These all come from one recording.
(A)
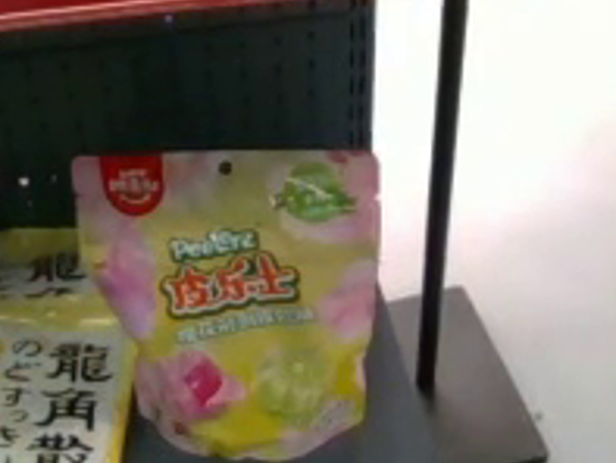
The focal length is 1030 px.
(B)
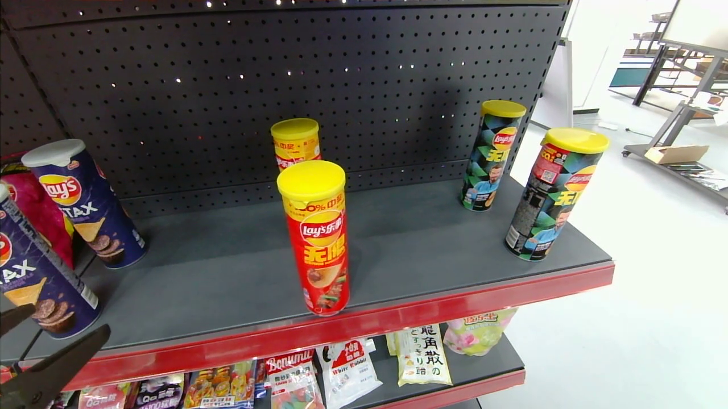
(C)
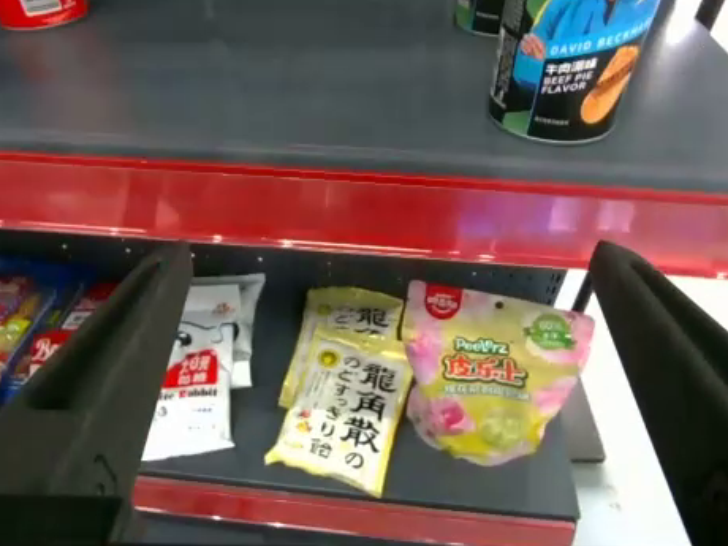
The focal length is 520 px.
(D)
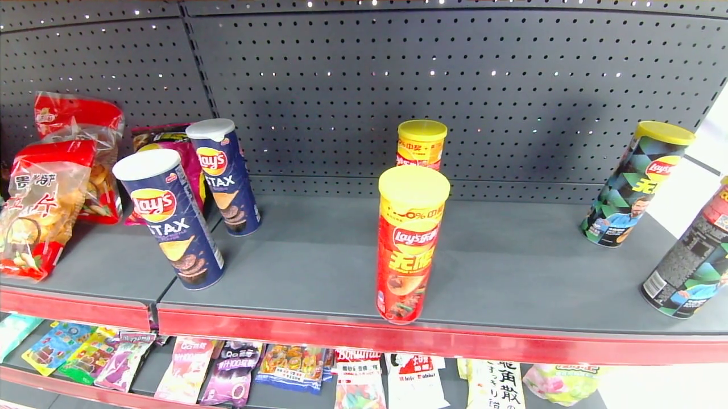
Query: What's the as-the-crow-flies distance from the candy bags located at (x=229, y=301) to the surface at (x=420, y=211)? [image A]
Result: 106.0 cm
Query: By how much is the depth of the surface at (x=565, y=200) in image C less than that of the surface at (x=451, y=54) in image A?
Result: 73.7 cm
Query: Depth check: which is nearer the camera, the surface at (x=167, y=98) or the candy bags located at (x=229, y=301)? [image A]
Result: The candy bags located at (x=229, y=301)
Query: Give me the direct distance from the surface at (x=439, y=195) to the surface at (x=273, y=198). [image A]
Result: 54.6 cm
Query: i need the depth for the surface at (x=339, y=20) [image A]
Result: 73.1 cm
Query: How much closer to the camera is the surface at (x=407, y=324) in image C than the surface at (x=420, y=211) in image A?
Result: 111.4 cm
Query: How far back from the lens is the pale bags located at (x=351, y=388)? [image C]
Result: 61.6 cm
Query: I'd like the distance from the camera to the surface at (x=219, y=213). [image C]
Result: 25.4 cm
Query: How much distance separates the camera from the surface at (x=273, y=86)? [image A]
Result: 75.6 cm
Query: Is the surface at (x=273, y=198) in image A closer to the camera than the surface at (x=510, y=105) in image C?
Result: Nope
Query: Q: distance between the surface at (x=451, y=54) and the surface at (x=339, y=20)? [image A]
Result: 27.1 cm
